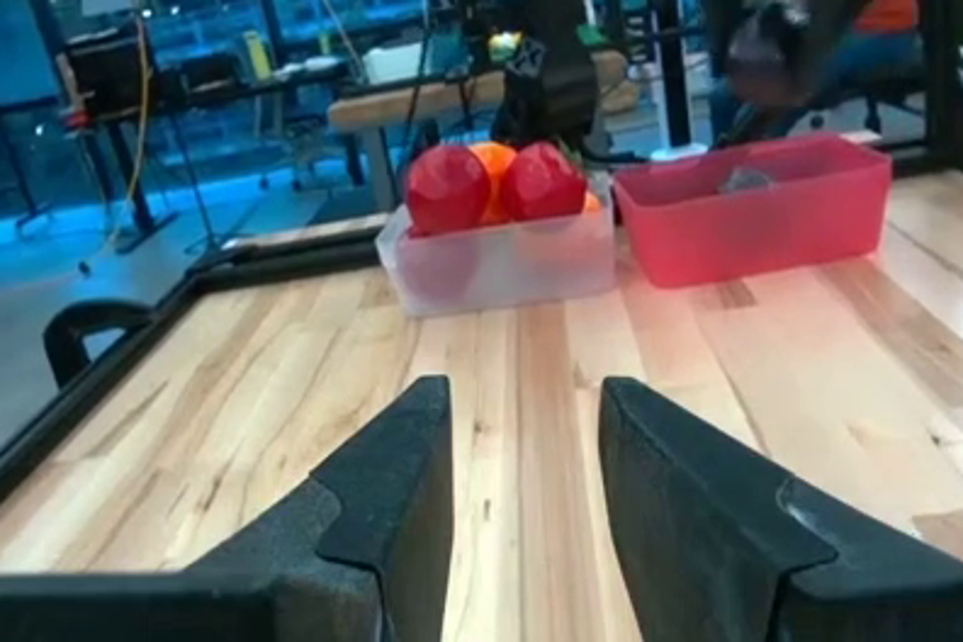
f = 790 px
Input: In actual dimensions, is the red bin at (706,234) or the red tomato at (448,176) shorter in length?
Output: The red tomato.
Input: Where is the red tomato at (448,176) relative to the red bin at (706,234) in the image, left or right?
Output: Left.
